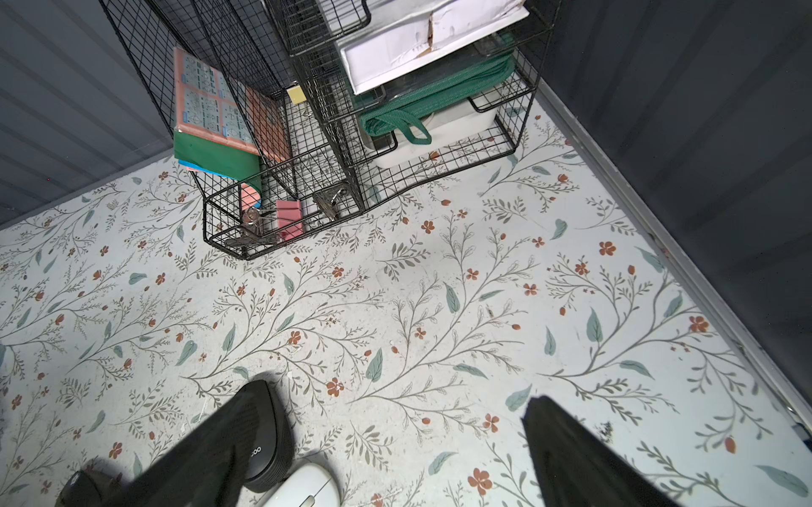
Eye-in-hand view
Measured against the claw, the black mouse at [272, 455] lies left.
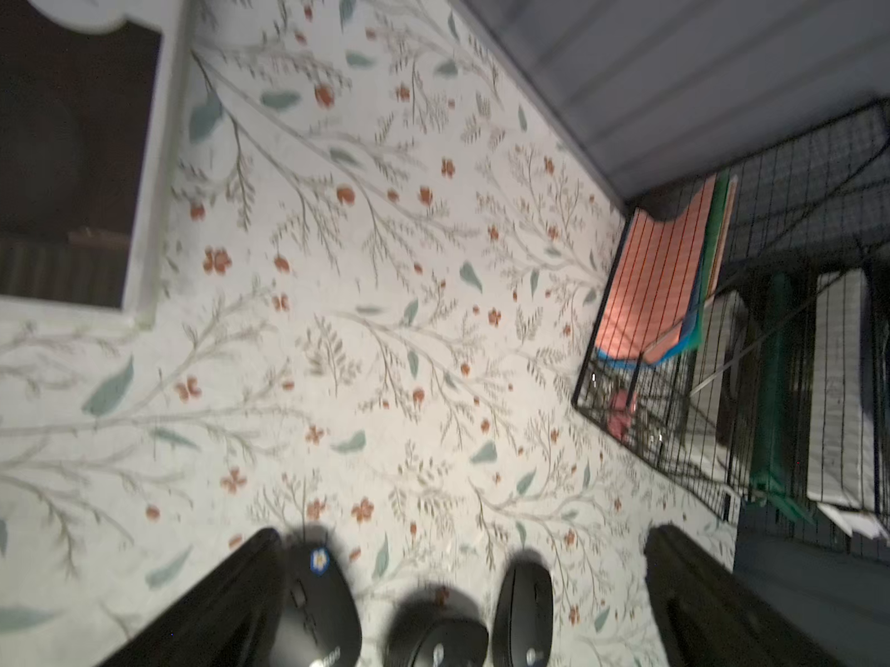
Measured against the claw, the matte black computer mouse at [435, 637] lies left.
